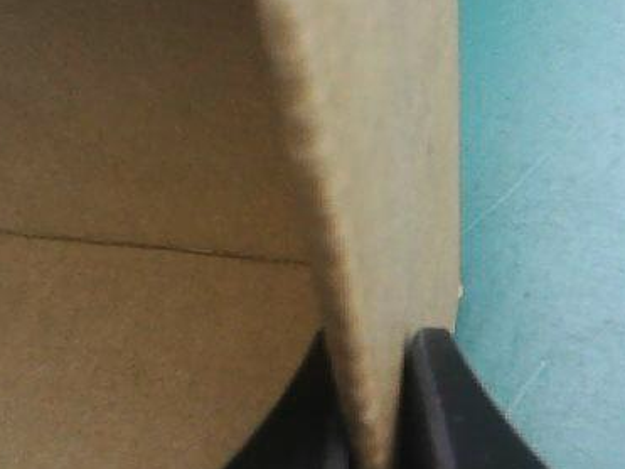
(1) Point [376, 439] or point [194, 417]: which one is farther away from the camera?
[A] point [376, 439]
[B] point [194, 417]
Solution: [B]
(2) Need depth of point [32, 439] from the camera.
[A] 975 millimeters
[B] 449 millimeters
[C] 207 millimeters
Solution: [C]
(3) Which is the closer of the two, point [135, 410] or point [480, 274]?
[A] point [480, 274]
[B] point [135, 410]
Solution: [B]
